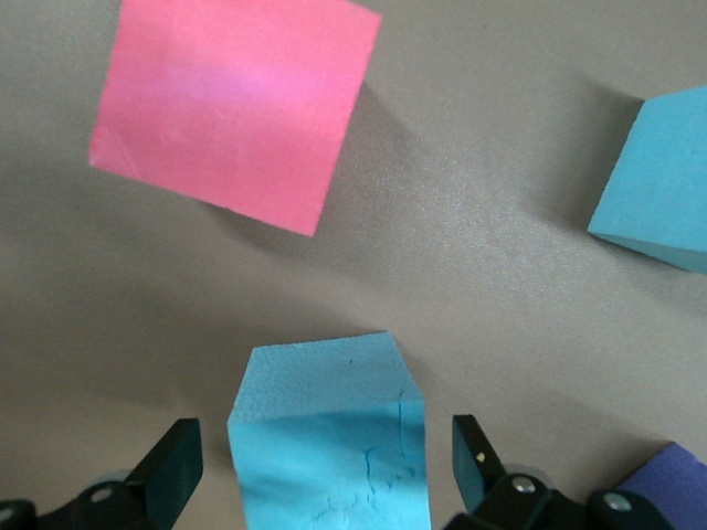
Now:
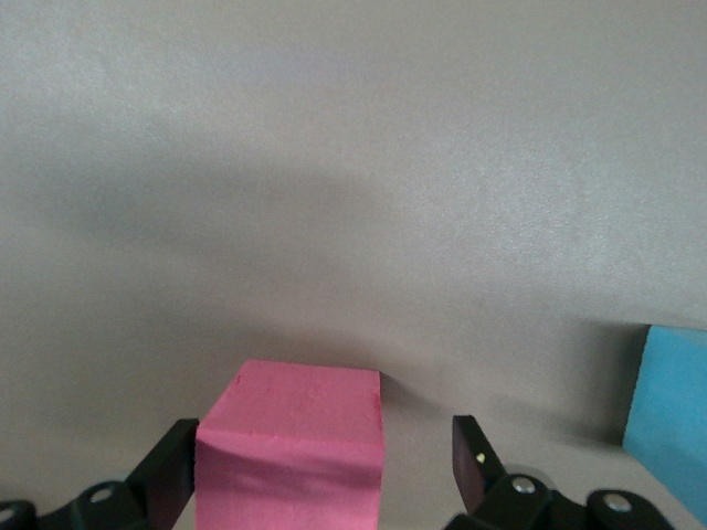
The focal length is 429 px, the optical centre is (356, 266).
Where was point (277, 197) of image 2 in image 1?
out of view
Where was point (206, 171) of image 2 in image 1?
out of view
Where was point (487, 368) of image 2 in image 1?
[476, 106]
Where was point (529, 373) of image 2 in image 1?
[516, 125]
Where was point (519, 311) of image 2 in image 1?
[522, 50]
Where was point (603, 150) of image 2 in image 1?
out of view
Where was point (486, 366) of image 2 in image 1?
[475, 103]
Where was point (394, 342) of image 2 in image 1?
[384, 47]
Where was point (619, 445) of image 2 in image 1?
[583, 232]
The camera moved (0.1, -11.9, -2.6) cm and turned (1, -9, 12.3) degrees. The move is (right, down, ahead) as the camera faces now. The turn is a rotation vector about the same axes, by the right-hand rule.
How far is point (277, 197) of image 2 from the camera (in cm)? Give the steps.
Same point in image 1: out of view, so can't triangulate
Depth by eye ≈ 18.0 cm
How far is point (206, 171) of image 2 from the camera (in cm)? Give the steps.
Same point in image 1: out of view, so can't triangulate
Depth by eye ≈ 17.9 cm
